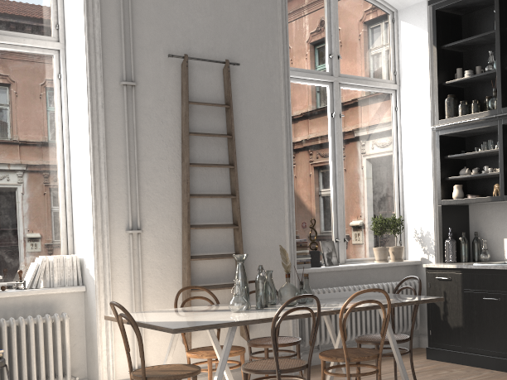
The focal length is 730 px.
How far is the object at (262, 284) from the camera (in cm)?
524.7
